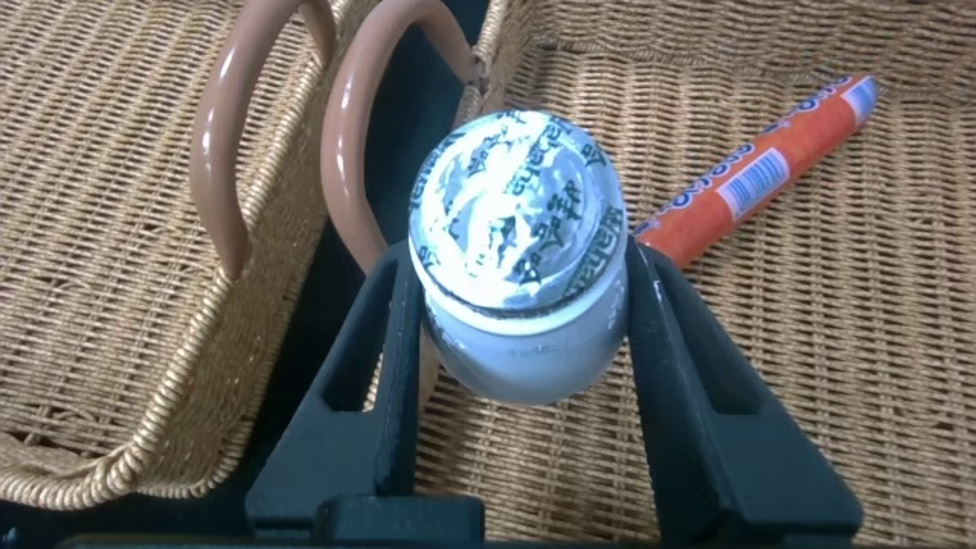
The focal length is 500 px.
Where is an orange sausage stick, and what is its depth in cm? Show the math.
Position in the image: (763, 153)
Endpoints: (745, 145), (780, 190)
Span in the image = sqrt((780 - 745)**2 + (190 - 145)**2) = 57 px
Actual span ~ 2.8 cm
Depth = focal length * actual span / span in the image = 500 * 2.8 / 57 = 24.6 cm
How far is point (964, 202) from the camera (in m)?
0.258
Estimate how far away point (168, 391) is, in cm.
17.5
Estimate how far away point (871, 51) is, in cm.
26.8
